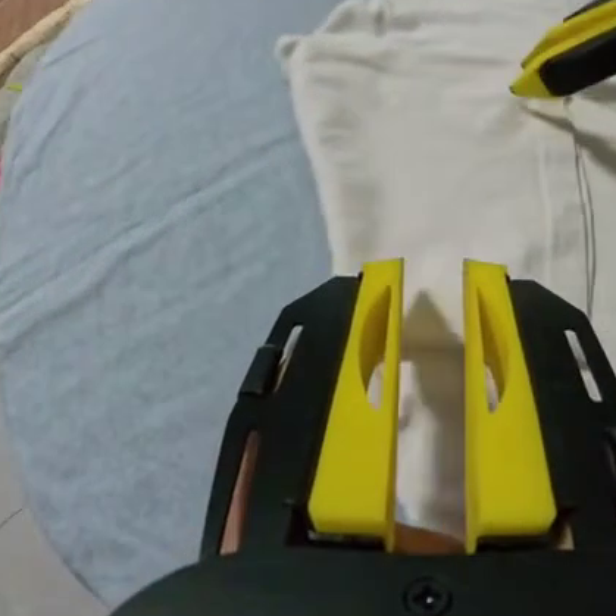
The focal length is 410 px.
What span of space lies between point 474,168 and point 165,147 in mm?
228

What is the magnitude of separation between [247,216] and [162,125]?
0.132 m

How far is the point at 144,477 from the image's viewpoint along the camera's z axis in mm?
222

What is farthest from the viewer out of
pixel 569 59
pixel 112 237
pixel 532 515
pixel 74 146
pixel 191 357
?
pixel 74 146

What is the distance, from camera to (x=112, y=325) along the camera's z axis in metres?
0.258

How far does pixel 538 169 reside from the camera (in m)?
0.218

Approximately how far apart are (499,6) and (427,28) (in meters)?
0.080

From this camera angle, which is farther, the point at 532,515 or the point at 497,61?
the point at 497,61

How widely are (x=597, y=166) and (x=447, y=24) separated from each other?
0.183 meters

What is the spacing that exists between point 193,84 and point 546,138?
28.7 centimetres

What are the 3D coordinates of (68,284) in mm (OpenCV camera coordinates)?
(-173, -13, 280)

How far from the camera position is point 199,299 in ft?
0.816

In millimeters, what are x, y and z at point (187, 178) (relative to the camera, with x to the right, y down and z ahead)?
(-88, -88, 285)

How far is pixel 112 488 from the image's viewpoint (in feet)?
0.736

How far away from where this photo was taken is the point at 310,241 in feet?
0.795

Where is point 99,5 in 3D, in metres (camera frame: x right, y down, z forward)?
(-0.320, -0.393, 0.455)

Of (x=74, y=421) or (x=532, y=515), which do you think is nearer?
(x=532, y=515)

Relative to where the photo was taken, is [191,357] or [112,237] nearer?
[191,357]

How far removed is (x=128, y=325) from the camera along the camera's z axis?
0.255 m

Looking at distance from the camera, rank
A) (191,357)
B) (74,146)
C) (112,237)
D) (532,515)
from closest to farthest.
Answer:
(532,515) → (191,357) → (112,237) → (74,146)

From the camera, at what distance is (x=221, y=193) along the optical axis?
0.272 metres

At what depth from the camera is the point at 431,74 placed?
265 mm

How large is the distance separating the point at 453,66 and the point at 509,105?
0.057 metres
